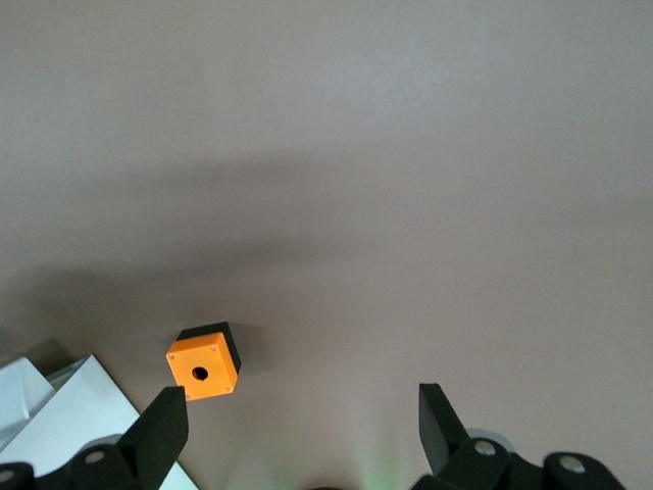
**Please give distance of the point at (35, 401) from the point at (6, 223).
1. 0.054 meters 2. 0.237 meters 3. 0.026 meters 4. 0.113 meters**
2

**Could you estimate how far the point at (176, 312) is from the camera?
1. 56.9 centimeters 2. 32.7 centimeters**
1

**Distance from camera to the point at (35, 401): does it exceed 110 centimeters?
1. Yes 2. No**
2

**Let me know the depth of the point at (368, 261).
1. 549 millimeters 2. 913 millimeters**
1

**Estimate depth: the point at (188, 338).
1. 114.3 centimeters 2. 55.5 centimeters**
2

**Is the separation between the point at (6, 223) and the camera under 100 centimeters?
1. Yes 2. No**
1

